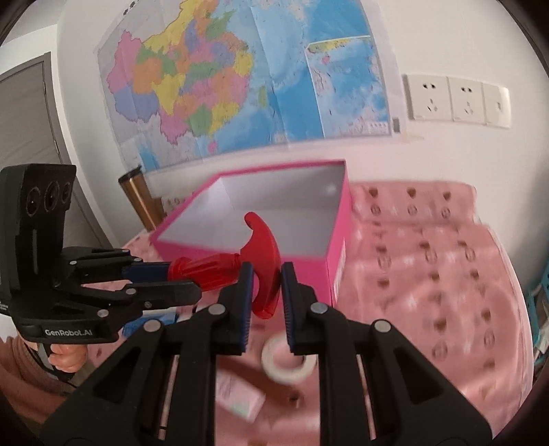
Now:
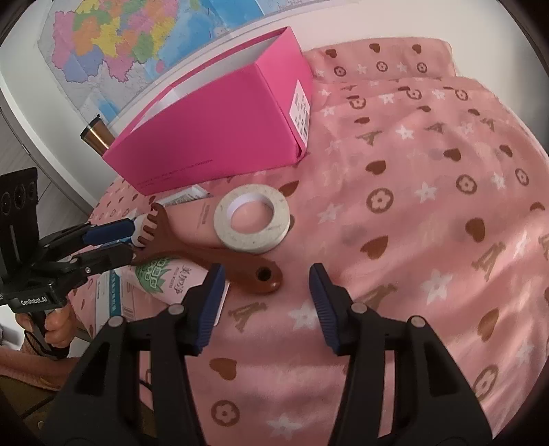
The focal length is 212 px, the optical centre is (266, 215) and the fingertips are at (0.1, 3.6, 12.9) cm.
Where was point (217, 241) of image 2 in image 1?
[260, 368]
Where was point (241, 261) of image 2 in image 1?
[278, 388]
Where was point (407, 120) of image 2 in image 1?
[417, 290]
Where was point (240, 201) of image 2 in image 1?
[282, 345]
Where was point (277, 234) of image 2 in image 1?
[305, 374]
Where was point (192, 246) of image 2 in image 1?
[240, 367]
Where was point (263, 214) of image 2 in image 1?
[296, 357]
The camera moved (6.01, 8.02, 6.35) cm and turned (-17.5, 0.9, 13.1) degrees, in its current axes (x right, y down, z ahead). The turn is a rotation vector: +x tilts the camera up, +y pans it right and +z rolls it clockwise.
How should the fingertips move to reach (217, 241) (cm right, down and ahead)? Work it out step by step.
Same point in image 1: (260, 368)
Lens distortion: too large to triangulate
Estimated depth ~ 16.2 cm
Right of the camera = (x - centre x) * depth / focal length = (217 - 266) * 16.2 / 212 = -3.7 cm
Down from the camera = (y - centre y) * depth / focal length = (241 - 215) * 16.2 / 212 = 2.0 cm
Offset = (right, down, depth) - fingertips = (-3.7, 2.0, 16.2) - (0.1, 3.6, 12.9) = (-3.8, -1.6, 3.3) cm
Is that point where the fingertips would close? no
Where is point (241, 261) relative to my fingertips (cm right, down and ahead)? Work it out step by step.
Same point in image 1: (278, 388)
Lens distortion: too large to triangulate
Estimated depth ~ 13.8 cm
Right of the camera = (x - centre x) * depth / focal length = (241 - 266) * 13.8 / 212 = -1.6 cm
Down from the camera = (y - centre y) * depth / focal length = (261 - 215) * 13.8 / 212 = 3.0 cm
Offset = (right, down, depth) - fingertips = (-1.6, 3.0, 13.8) - (0.1, 3.6, 12.9) = (-1.7, -0.6, 0.9) cm
Is that point where the fingertips would close? maybe
